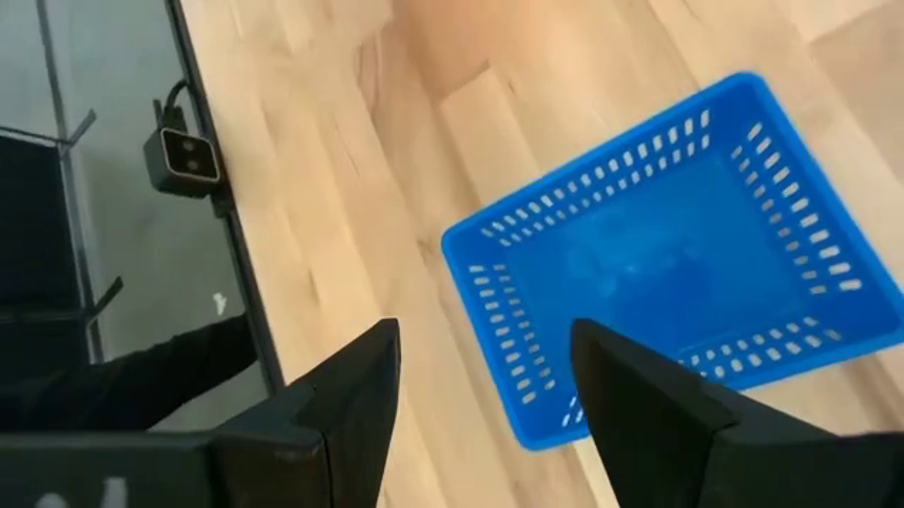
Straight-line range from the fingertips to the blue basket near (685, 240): 17.2cm.
